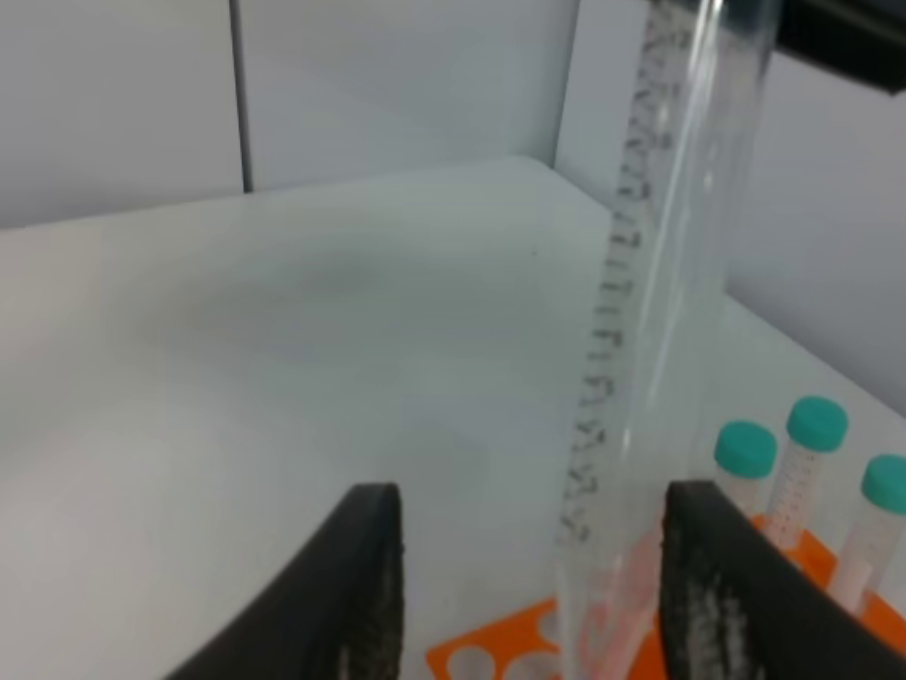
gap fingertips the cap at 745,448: 9.5 inches
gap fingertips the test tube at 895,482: 10.1 inches
